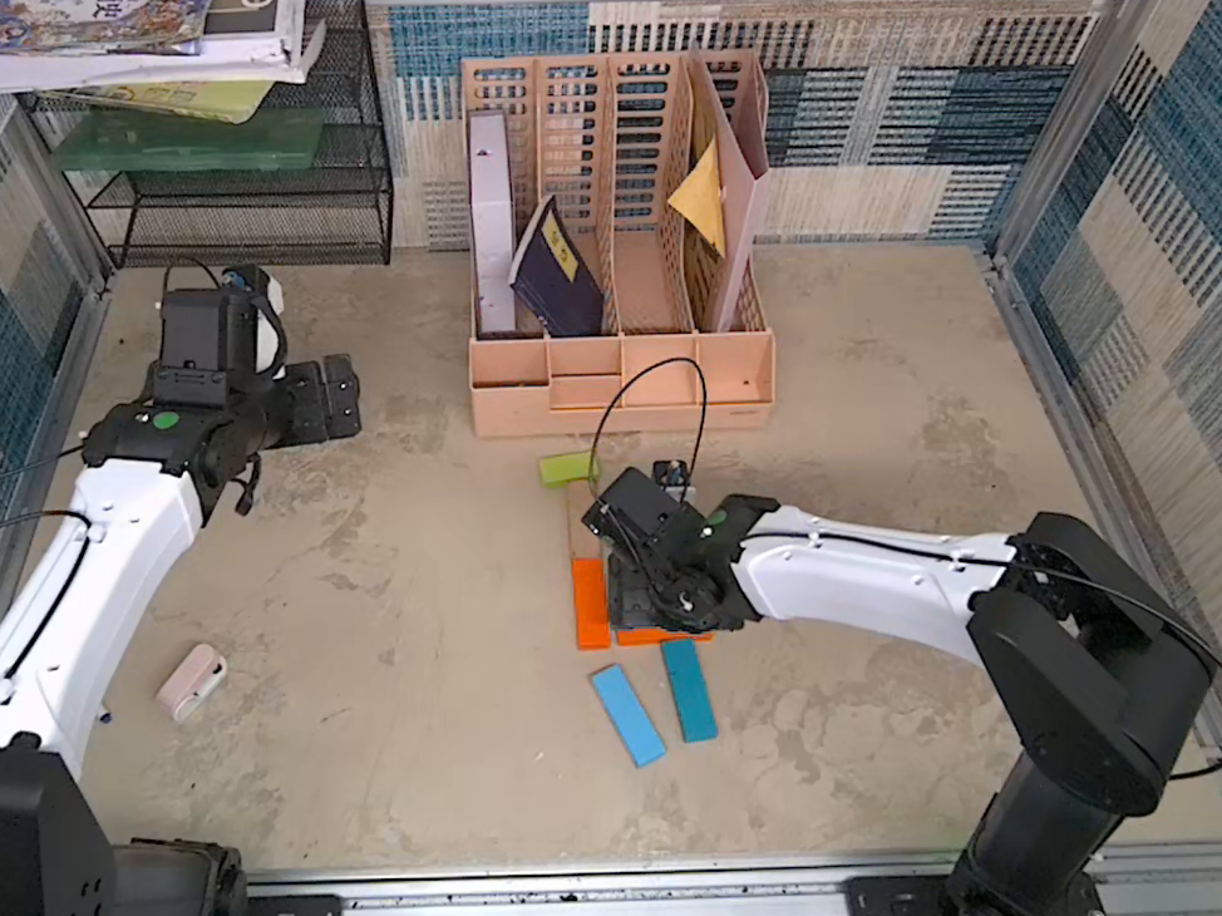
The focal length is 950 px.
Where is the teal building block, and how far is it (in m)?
(681, 660), 0.897 m
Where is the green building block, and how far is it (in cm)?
(557, 464), 103.4 cm
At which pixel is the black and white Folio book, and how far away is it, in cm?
(261, 24), 81.0 cm
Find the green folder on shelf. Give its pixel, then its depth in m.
(90, 141), 1.009 m
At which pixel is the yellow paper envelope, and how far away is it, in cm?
(696, 200), 92.4 cm
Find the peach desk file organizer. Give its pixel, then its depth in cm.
(614, 270), 119.1 cm
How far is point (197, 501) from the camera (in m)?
0.570
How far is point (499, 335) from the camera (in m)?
1.146
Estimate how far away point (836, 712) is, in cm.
86.6
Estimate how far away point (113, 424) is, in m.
0.583
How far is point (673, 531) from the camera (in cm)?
72.6
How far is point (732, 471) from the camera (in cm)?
103.3
